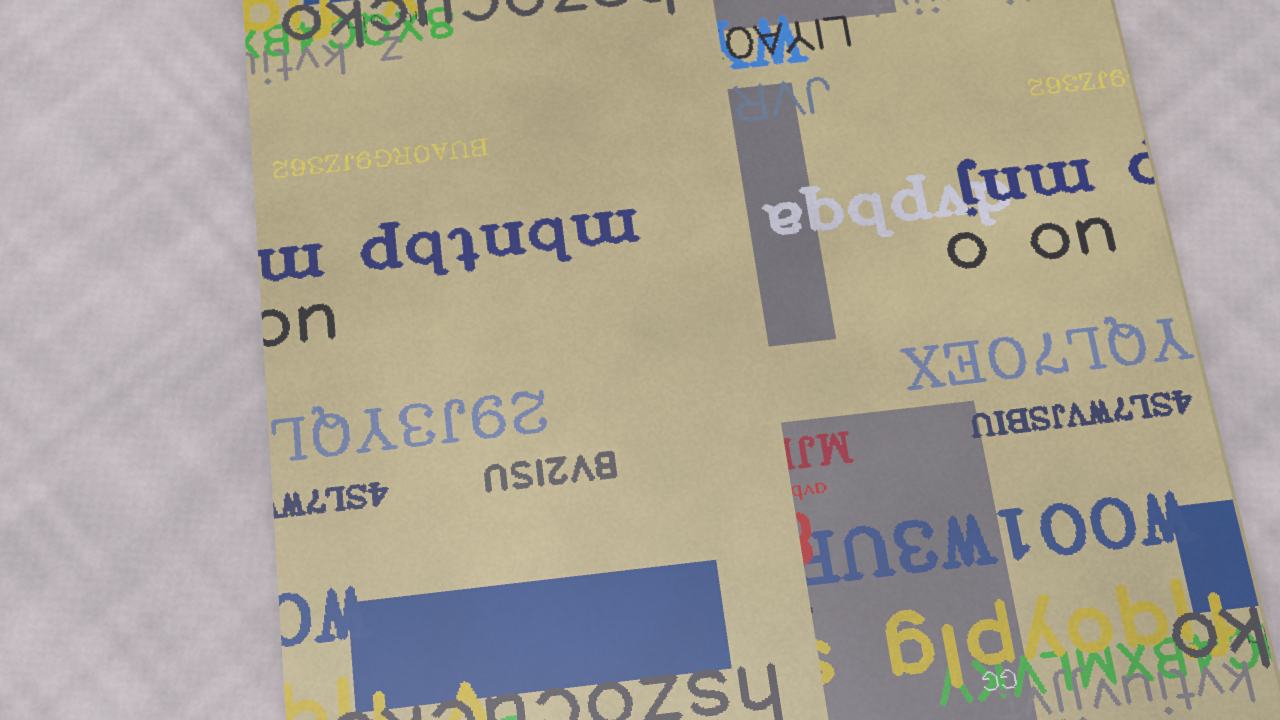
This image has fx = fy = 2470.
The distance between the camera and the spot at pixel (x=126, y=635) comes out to 0.450 m.
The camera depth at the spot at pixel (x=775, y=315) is 0.457 m.
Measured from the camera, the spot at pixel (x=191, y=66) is 0.503 m away.
